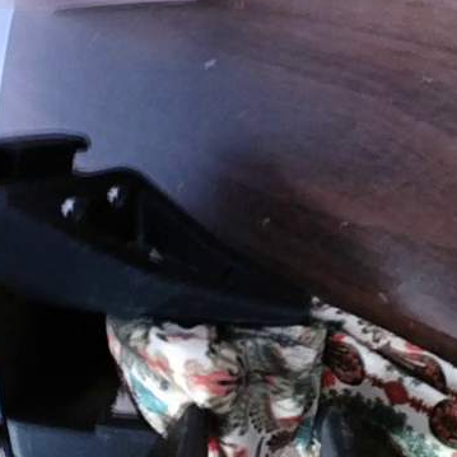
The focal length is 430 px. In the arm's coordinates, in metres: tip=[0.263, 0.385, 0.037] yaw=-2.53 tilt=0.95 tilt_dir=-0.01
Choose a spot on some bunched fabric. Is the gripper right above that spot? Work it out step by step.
Bunched fabric: at (250, 377)
Going straight down, the gripper lands at: (263, 420)
Error right in the image ≈ -0.003 m
Error up in the image ≈ 0.012 m
Image right, in the arm's axes = (cos(yaw), sin(yaw)) = (cos(-2.53), sin(-2.53)) = (-0.819, -0.574)
Image up, in the arm's axes = (-sin(yaw), cos(yaw)) = (0.574, -0.819)
Move = error right × image right + error up × image up = -0.003 × (-0.819, -0.574) + 0.012 × (0.574, -0.819) = (0.009, -0.008) m
Goal = tip + move = (0.263, 0.385) + (0.009, -0.008) = (0.272, 0.377) m
Length of the move = √(0.009² + (-0.008)²) = 0.012 m
Lined up (within 0.02 m)? 0.012 < 0.02, so yes
